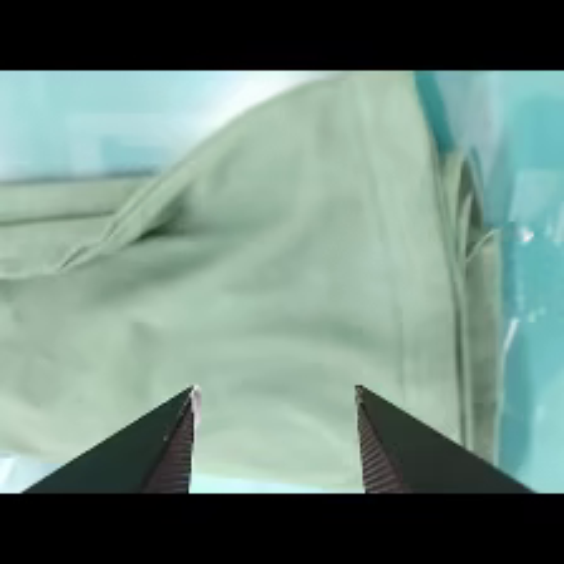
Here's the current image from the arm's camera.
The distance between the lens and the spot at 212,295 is 0.30 meters.
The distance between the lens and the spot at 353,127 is 0.25 meters.
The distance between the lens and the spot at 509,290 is 0.25 meters.
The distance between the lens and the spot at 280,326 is 0.29 meters.
